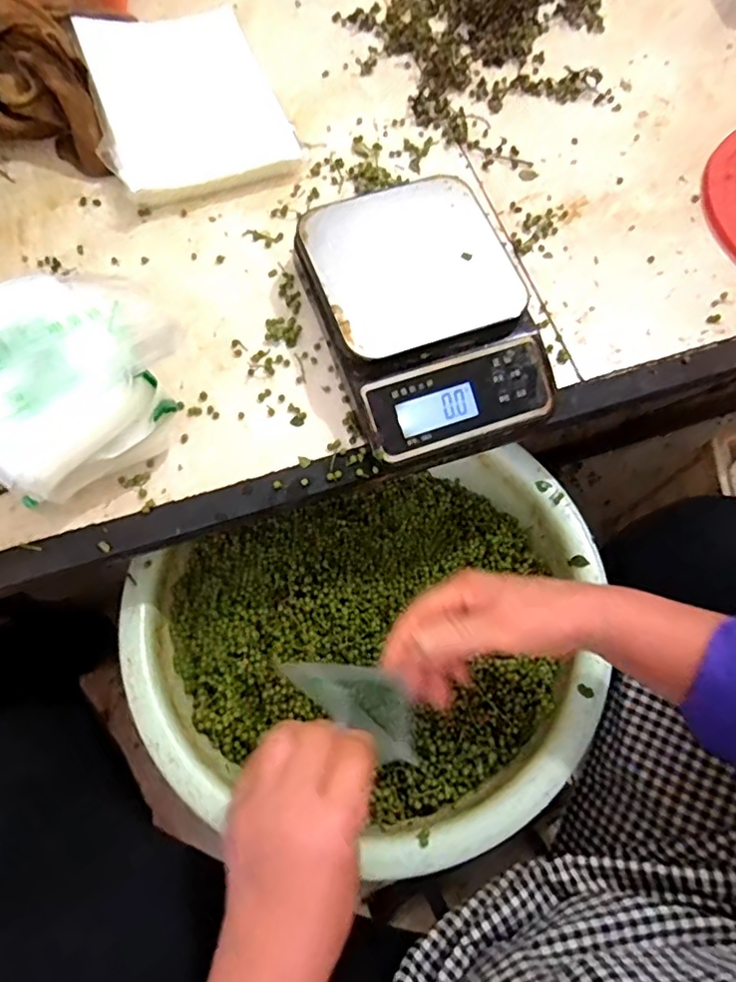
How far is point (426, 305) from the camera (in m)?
0.42
